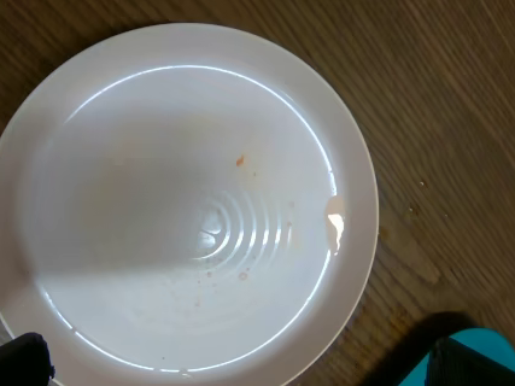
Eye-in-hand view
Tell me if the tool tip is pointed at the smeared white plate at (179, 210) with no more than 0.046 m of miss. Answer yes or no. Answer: Yes.
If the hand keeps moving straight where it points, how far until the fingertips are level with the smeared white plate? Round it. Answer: The smeared white plate: 0.11 m.
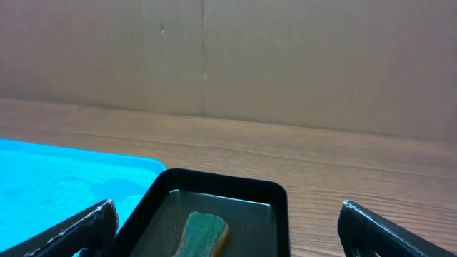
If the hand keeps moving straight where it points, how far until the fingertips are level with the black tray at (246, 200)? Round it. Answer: The black tray: 0.20 m.
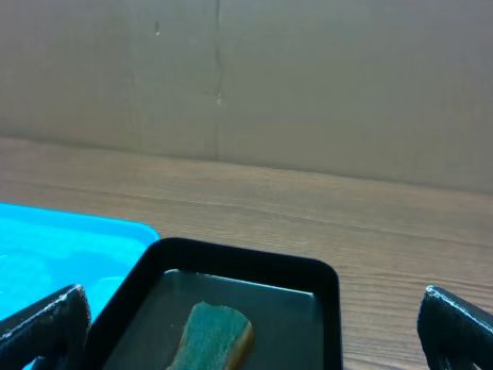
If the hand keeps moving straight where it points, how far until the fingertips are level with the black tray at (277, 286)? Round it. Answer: The black tray: 0.20 m.
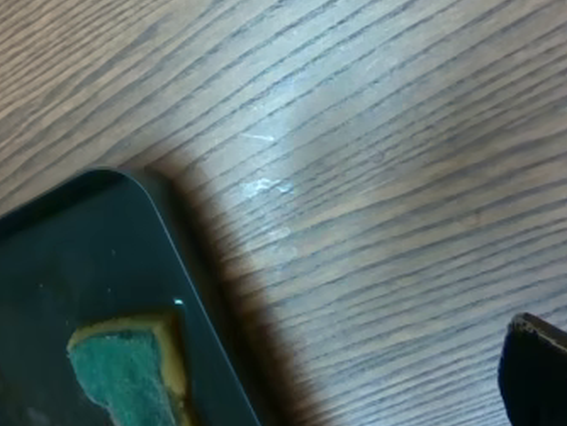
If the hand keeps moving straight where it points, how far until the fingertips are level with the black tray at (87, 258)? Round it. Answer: The black tray: 0.17 m.
